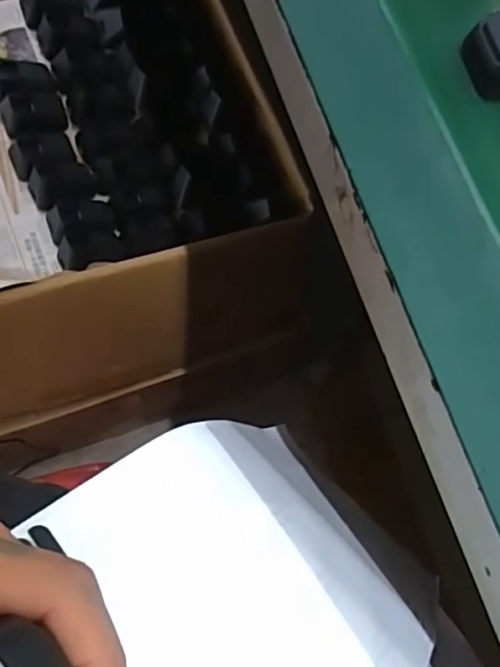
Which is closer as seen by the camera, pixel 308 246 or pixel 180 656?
pixel 180 656

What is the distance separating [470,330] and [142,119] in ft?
1.783

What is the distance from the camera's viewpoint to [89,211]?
63.9cm

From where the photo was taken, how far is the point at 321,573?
27.9 centimetres

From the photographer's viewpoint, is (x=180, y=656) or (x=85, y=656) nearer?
(x=85, y=656)

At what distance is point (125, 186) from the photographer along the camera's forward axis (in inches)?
25.30

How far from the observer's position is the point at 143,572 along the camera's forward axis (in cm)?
26.5

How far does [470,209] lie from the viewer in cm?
28.0

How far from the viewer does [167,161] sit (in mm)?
651

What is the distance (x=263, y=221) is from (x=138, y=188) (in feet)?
0.477

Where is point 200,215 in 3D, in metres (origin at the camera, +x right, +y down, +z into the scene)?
(-0.056, -0.132, 0.641)

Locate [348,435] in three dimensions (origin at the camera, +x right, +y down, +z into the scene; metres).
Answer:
(0.178, 0.184, 1.013)

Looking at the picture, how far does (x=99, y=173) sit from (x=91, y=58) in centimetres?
14.0

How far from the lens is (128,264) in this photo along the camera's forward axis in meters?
0.602

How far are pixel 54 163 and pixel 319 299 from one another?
35.7 cm

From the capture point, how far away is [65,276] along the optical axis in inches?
23.14

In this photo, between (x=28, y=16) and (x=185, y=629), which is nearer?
(x=185, y=629)

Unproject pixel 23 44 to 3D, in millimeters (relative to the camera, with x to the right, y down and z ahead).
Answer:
(-269, -343, 685)

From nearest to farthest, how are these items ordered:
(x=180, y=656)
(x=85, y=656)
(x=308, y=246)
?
1. (x=85, y=656)
2. (x=180, y=656)
3. (x=308, y=246)

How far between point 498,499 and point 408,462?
76.6 cm

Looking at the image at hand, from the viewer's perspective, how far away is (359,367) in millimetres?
996

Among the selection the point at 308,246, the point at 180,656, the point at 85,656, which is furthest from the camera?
the point at 308,246

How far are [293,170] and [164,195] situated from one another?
0.146 m
